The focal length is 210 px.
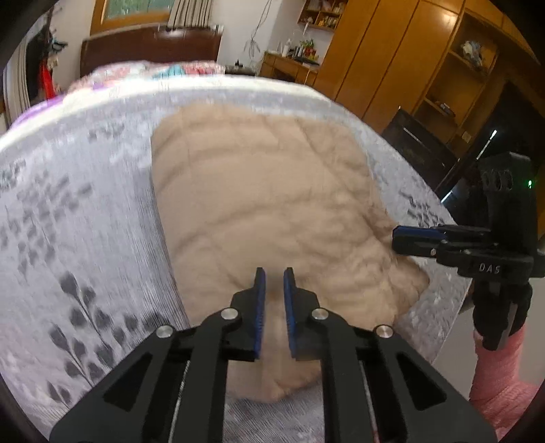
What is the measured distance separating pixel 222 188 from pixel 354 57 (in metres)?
2.073

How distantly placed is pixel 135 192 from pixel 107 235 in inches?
2.80

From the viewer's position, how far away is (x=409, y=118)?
901 millimetres

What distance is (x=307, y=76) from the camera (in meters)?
1.883

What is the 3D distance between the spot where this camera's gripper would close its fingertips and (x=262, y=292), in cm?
3.2

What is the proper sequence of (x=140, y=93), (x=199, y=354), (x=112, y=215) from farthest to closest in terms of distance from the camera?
(x=140, y=93), (x=112, y=215), (x=199, y=354)

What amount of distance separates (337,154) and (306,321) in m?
0.203

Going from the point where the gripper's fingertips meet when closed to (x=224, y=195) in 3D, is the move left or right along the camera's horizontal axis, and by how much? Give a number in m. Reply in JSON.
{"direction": "left", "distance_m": 0.037}

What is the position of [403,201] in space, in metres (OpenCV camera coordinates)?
(0.296, -0.054, 0.411)

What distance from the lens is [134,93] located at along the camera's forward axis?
1.285 feet

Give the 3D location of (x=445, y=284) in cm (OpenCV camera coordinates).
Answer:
(32.5, 11.4, 28.7)

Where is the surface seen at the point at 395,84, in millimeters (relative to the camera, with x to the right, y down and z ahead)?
(965, -1120, 1180)

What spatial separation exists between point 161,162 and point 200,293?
5.46 inches

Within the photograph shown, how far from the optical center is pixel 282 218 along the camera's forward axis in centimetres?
15.1

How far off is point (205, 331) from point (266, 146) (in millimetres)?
170

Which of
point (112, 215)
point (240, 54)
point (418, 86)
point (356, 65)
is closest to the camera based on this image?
point (112, 215)

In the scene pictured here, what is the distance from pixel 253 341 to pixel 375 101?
6.276 ft

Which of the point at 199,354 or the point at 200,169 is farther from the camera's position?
the point at 200,169

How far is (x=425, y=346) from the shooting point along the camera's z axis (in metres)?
0.198

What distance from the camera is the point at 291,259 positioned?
5.42 inches

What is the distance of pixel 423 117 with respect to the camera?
1.216m

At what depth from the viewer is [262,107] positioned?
0.474 metres

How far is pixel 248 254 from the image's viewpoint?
0.133 metres

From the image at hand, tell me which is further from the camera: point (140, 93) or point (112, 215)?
point (140, 93)

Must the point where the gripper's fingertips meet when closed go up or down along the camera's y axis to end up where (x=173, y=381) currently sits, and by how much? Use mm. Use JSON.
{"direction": "down", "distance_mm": 19}

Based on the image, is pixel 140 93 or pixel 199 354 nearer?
pixel 199 354

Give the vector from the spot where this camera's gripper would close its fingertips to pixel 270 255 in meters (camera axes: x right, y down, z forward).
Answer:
(-0.002, -0.015, 0.005)
